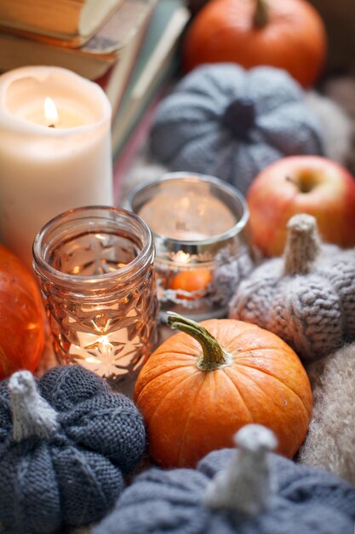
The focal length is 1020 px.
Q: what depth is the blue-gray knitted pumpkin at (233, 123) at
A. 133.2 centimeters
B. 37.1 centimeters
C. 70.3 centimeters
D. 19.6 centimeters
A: C
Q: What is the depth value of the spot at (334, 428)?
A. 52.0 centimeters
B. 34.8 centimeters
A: A
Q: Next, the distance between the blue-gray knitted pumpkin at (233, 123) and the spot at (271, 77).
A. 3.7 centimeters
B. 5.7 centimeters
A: B
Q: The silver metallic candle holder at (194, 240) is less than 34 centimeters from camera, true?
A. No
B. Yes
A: A
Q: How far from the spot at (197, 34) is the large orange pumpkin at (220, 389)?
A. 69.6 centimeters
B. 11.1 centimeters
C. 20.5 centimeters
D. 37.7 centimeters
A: D
